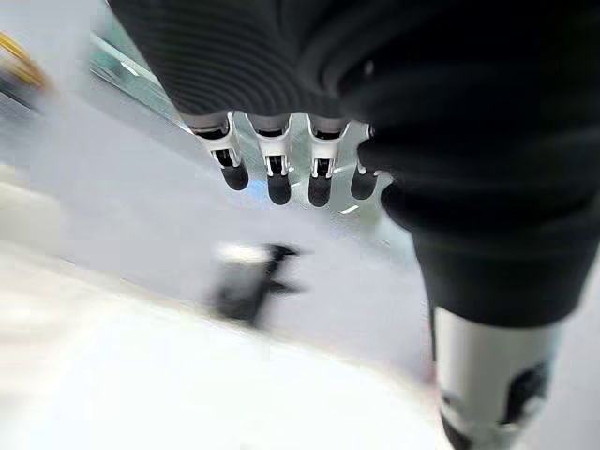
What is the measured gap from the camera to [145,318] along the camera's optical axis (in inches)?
16.83

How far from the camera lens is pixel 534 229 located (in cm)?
6.2

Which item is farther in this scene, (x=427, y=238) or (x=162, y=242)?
(x=162, y=242)

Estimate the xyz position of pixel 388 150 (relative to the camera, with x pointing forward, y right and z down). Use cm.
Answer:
(6.6, 1.9, -2.1)

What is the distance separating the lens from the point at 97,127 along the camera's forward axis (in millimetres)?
508

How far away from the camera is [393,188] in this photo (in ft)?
0.252

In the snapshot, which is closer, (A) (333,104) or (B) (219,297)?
(A) (333,104)

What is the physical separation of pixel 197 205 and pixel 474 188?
22.66 inches

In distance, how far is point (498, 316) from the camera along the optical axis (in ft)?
0.259

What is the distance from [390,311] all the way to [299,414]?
1.191ft

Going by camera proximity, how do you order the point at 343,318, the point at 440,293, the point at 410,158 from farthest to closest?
1. the point at 343,318
2. the point at 440,293
3. the point at 410,158

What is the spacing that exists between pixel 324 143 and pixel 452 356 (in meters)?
0.099

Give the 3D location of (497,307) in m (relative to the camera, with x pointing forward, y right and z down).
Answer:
(0.077, 0.050, 0.017)

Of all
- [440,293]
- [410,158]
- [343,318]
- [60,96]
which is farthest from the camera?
[343,318]

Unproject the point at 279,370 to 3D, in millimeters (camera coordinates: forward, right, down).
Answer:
(527, -47, 228)

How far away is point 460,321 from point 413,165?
0.166 ft

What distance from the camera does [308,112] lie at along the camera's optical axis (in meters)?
0.083

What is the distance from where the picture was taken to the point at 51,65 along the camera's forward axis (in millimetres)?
475

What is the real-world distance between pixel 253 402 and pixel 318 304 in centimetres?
25.7

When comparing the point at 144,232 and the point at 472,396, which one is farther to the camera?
the point at 144,232

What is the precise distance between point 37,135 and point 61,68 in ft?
0.386

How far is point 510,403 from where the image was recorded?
3.79 inches

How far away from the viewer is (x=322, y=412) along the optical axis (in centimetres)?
53.6
